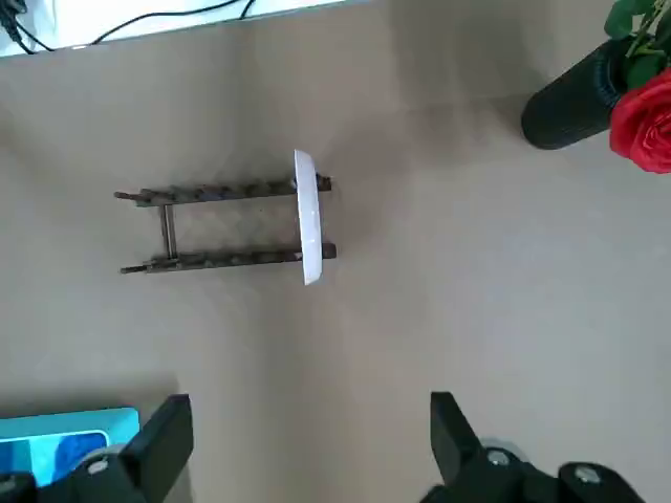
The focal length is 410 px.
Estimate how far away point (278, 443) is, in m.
0.668
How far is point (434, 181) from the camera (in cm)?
64.7
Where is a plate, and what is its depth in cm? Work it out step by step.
Position in the image: (308, 216)
Edges: (304, 152), (314, 281)
Size in pixels = sqrt((314 - 304)**2 + (281 - 152)**2) = 129 px
Physical size ~ 16.3 cm
Distance = focal length * physical size / size in pixels = 410 * 16.3 / 129 = 51.8 cm
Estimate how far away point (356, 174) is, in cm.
64.9
